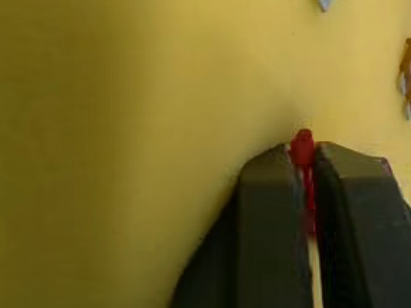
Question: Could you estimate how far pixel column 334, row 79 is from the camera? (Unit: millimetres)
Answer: 119 mm

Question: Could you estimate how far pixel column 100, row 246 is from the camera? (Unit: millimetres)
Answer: 64 mm

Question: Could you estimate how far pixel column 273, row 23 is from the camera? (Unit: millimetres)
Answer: 96 mm

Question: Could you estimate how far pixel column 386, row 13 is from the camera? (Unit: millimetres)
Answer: 151 mm

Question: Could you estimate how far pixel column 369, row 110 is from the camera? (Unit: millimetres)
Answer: 140 mm

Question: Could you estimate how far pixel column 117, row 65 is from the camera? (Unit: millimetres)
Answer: 64 mm

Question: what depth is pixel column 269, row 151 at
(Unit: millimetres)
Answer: 92 mm

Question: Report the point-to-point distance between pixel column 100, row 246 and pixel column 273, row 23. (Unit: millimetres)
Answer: 52 mm

